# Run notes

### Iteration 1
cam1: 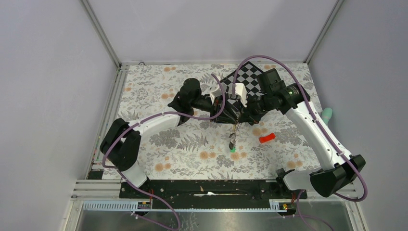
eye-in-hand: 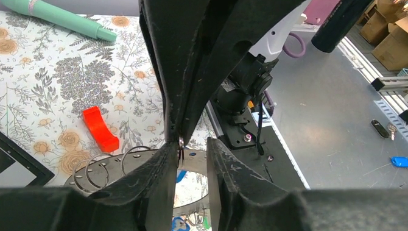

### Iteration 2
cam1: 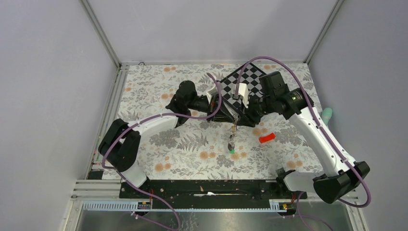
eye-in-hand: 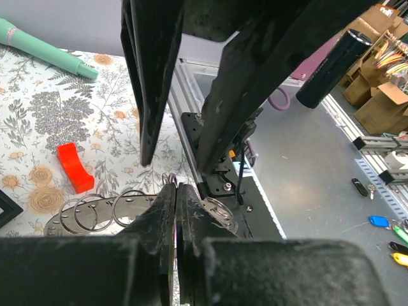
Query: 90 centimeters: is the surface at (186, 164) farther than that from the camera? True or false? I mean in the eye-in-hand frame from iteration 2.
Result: False
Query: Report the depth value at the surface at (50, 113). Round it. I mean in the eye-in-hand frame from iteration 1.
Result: 41 centimeters
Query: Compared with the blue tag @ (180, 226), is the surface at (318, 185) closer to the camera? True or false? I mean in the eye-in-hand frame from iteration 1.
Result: False
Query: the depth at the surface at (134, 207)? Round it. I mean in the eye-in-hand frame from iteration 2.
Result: 40 centimeters
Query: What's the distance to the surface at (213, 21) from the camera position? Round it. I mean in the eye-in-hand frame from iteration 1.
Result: 9 centimeters
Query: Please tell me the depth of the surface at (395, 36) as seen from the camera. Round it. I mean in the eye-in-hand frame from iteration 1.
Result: 250 centimeters
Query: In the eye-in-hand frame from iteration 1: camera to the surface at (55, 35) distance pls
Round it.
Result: 52 centimeters
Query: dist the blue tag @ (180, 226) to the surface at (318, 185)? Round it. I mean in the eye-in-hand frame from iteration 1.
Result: 26 centimeters
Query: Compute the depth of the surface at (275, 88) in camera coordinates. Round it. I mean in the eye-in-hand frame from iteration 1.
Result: 60 centimeters
